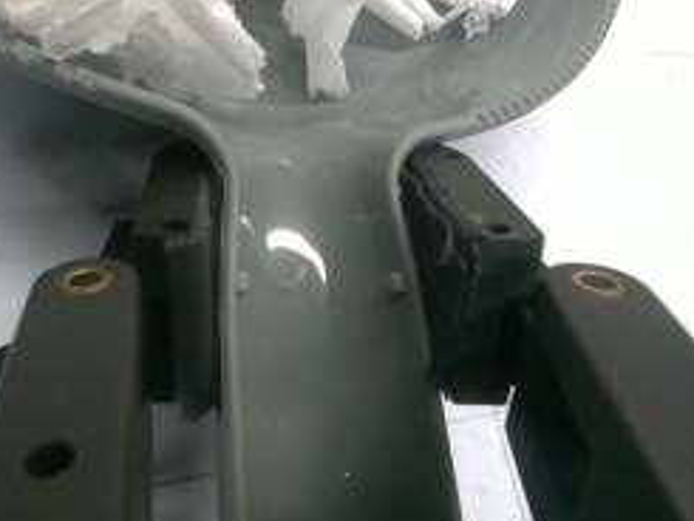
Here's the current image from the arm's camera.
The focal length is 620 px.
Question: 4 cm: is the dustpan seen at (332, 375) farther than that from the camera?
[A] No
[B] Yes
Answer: B

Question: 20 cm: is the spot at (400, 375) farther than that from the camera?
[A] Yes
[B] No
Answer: B

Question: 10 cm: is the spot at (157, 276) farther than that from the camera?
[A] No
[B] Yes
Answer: A

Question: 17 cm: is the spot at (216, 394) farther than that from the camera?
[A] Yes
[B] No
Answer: B

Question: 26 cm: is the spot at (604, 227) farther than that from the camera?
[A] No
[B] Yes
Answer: A

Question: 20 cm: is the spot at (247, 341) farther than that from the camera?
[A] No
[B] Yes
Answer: A

